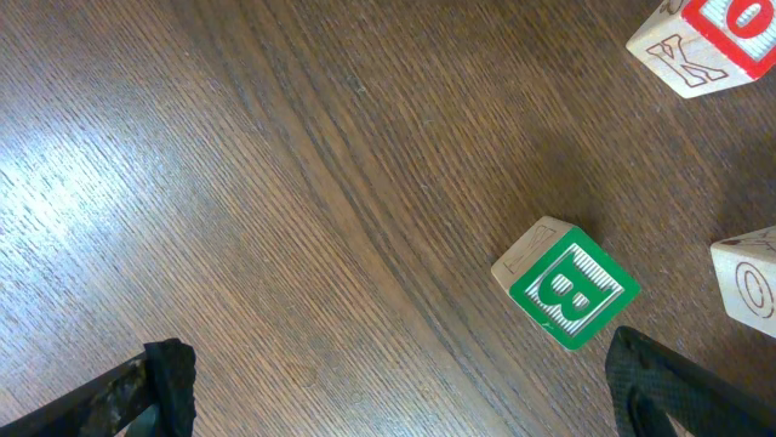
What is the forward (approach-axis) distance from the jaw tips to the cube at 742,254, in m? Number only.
0.075
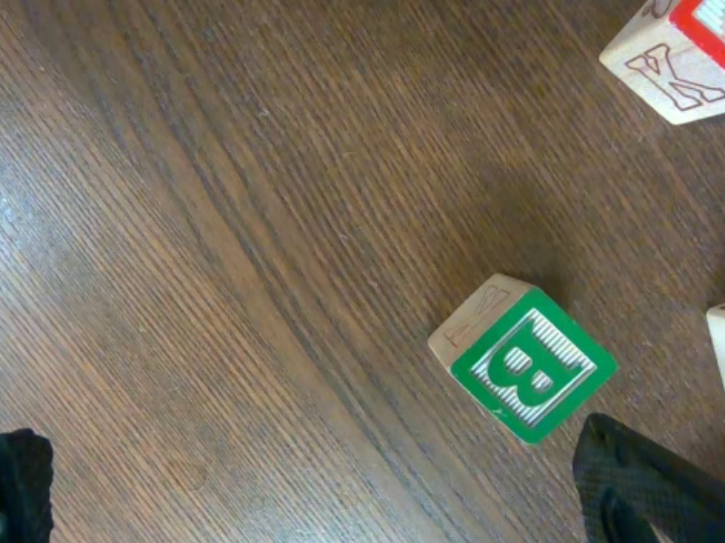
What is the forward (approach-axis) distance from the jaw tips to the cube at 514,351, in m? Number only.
0.060
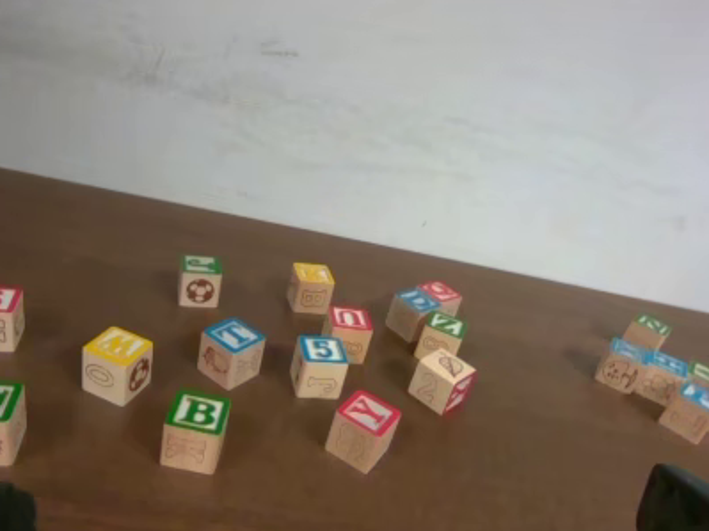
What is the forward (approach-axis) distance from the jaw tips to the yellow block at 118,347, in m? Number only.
0.225
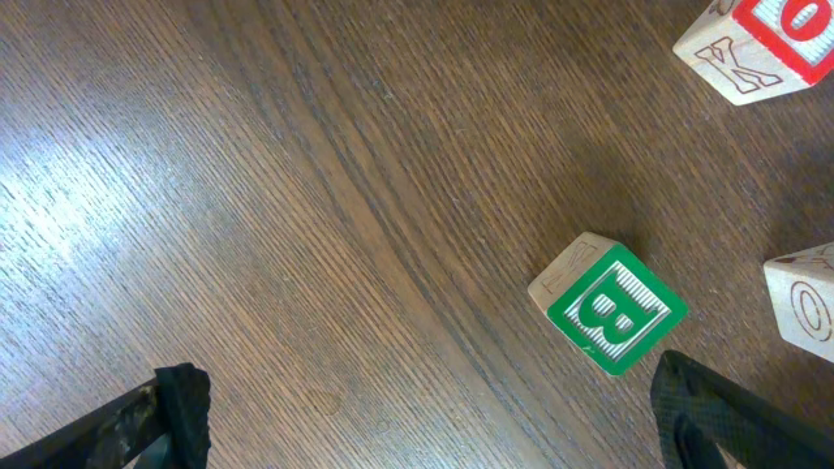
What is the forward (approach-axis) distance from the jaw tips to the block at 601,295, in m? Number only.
0.031
